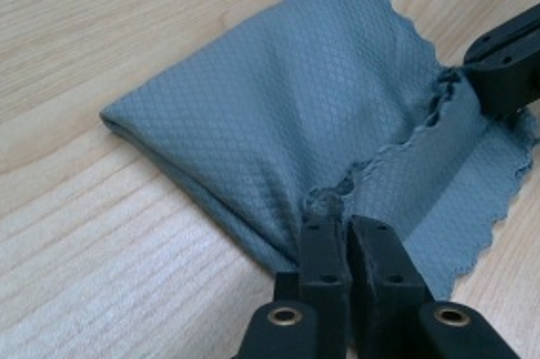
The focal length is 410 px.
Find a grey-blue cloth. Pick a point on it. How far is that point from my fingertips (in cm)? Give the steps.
Where the fingertips would meet: pixel (337, 255), depth ≈ 11.4 cm
Grey-blue cloth: pixel (312, 118), depth ≈ 13.1 cm
Ahead = object depth - fingertip depth = 13.1 - 11.4 = 1.7 cm
Right of the fingertips ≈ -0.6 cm
Down from the fingertips ≈ -4.2 cm
Straight-line distance = √(ahead² + right² + down²) = √(1.7² + (-0.6)² + (-4.2)²) = 4.6 cm
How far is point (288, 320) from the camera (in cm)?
6.8
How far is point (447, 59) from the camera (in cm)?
19.1
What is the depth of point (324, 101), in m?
0.136
